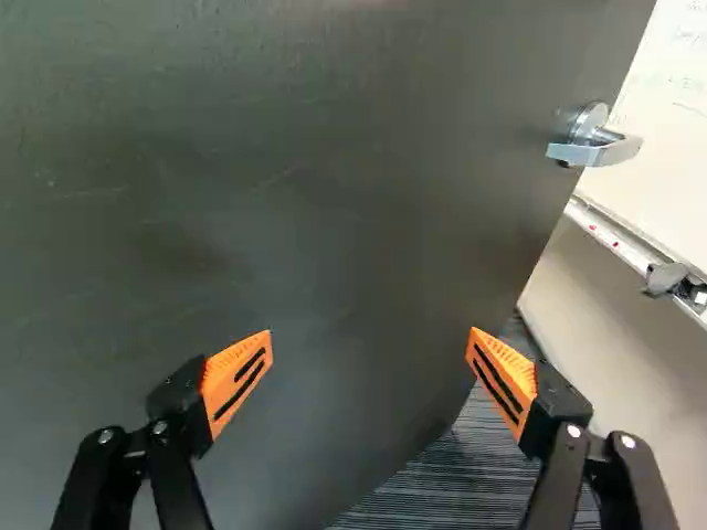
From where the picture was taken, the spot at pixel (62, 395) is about 7.3 in away.
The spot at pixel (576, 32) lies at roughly 10.4 in from the camera.
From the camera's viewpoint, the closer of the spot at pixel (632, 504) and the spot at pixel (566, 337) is the spot at pixel (632, 504).
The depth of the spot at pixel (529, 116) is 11.6 in.
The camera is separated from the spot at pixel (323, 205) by 8.6 in.
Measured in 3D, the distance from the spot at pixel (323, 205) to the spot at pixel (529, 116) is 10.4 in.
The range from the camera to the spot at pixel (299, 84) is 6.5 in.
